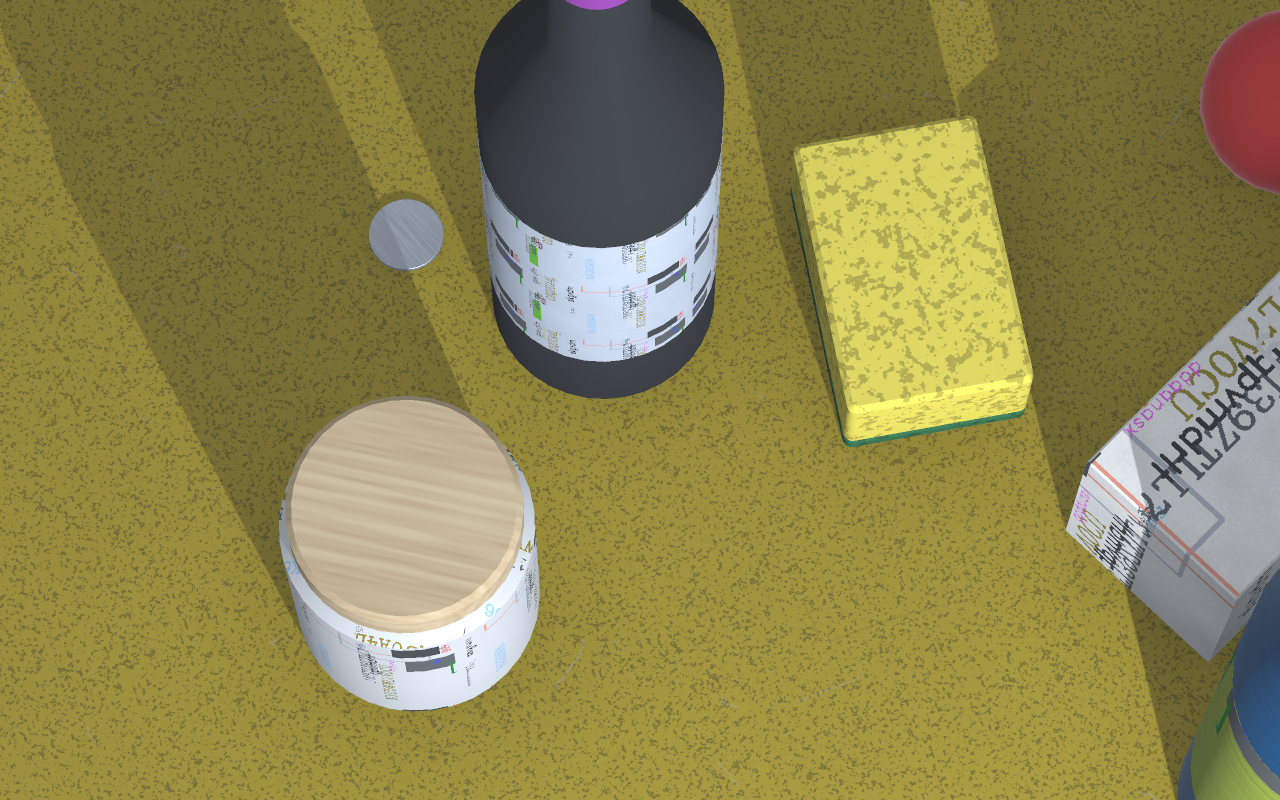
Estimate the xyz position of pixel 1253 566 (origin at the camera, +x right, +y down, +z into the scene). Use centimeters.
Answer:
(19.5, 5.3, 148.3)

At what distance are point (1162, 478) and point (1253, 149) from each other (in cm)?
13.6

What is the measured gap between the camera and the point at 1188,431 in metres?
1.497

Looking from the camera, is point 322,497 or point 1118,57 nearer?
point 322,497

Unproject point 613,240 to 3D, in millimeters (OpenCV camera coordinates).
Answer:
(-8, -49, 1434)

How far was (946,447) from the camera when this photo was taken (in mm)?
1577

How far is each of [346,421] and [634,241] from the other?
0.363 feet

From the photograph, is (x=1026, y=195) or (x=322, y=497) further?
(x=1026, y=195)

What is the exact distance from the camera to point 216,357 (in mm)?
1587

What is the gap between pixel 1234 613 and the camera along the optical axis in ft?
4.933

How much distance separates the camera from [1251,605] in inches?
60.09

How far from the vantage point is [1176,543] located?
58.48 inches

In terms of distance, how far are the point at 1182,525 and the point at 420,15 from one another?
13.14 inches

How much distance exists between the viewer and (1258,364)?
1.504m

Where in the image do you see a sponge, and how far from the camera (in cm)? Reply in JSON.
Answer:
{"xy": [910, 281], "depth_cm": 155.3}

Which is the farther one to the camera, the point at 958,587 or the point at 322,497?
the point at 958,587

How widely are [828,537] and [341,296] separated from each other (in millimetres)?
186

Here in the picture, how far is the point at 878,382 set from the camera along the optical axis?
154.2cm
